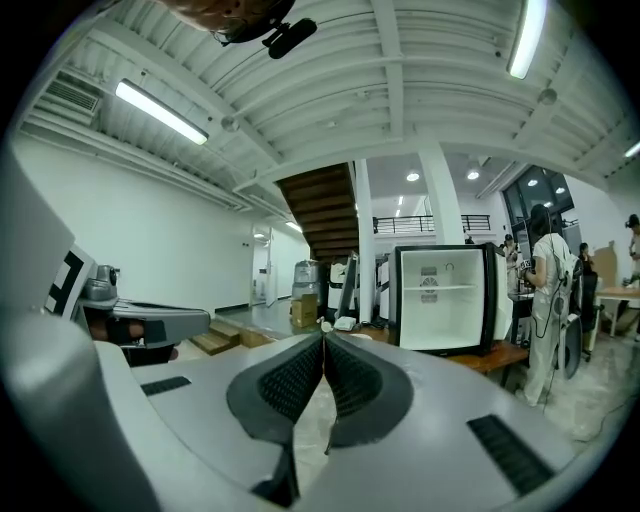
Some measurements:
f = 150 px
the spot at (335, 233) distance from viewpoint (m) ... 3.866
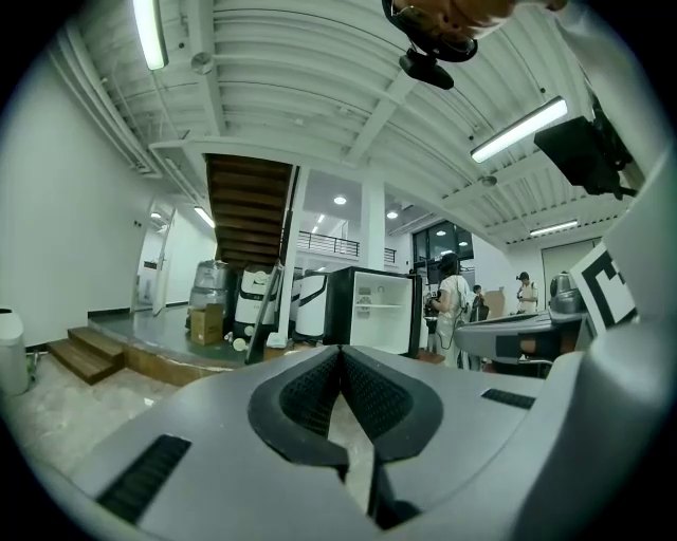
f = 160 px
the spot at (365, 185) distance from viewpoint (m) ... 2.333
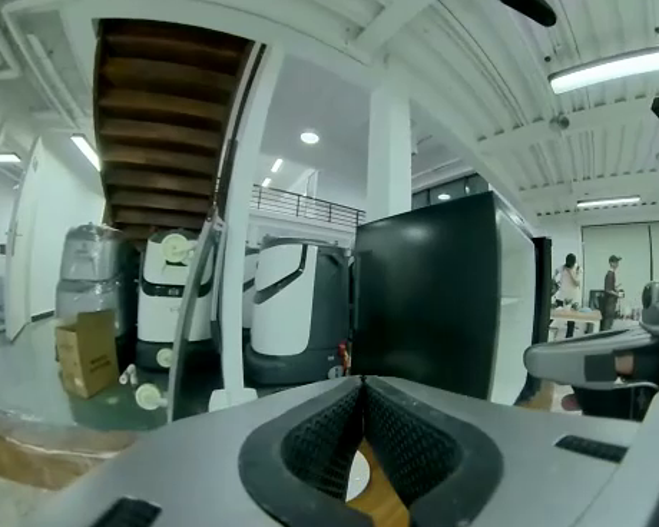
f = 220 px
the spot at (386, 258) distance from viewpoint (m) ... 0.502
